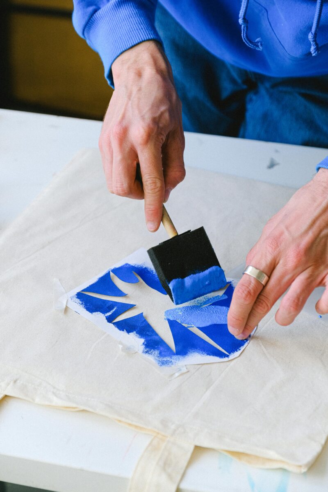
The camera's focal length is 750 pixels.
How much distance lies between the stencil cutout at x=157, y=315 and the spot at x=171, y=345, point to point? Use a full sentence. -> Measured point to point, the stencil cutout at x=157, y=315 and the spot at x=171, y=345 are 4cm apart.
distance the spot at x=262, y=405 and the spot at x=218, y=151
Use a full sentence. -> The distance from the spot at x=262, y=405 to the spot at x=218, y=151 is 42cm.
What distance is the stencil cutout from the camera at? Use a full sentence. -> The distance from the camera to the stencil cutout comes out to 71cm.
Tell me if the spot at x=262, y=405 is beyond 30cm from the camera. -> Yes
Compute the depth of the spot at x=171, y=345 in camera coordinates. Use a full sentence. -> The distance between the lens and the spot at x=171, y=345 is 68cm.
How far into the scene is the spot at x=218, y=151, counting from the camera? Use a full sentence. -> The estimated depth of the spot at x=218, y=151 from the camera is 95cm.
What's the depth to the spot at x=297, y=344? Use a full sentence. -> The distance from the camera to the spot at x=297, y=344 is 67cm.
